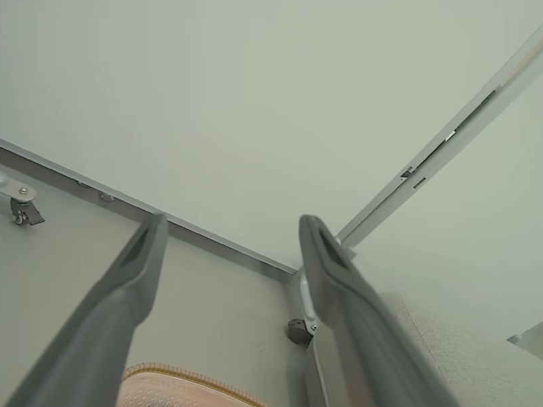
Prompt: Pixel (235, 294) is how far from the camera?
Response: About 86.7 centimetres.

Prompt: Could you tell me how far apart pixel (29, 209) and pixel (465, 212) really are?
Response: Just about 106.1 centimetres.

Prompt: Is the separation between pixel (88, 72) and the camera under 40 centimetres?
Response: no

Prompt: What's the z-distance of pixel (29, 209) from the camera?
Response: About 58.6 centimetres from the camera.

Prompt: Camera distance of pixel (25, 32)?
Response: 53.2 centimetres or so.

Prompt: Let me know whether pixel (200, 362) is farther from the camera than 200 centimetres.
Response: no

